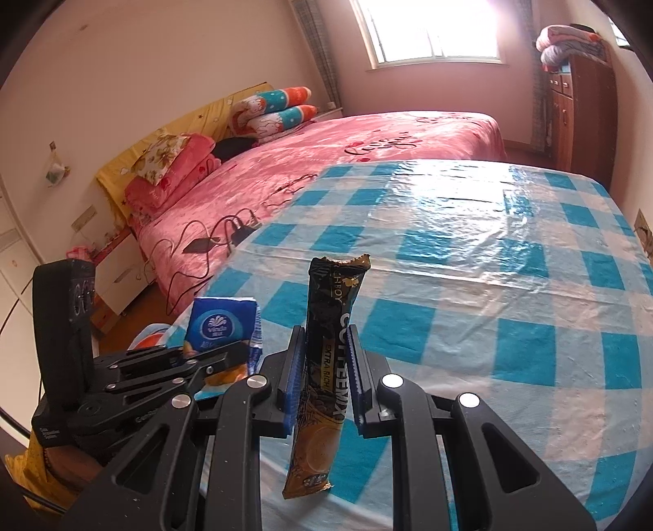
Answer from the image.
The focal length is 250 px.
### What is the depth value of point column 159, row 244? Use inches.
Around 33.6 inches

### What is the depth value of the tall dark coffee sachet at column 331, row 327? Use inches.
Around 4.1 inches

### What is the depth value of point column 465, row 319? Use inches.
Around 7.2 inches

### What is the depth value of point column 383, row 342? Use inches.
Around 7.7 inches

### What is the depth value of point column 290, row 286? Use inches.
Around 11.0 inches

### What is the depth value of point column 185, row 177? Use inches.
Around 55.3 inches

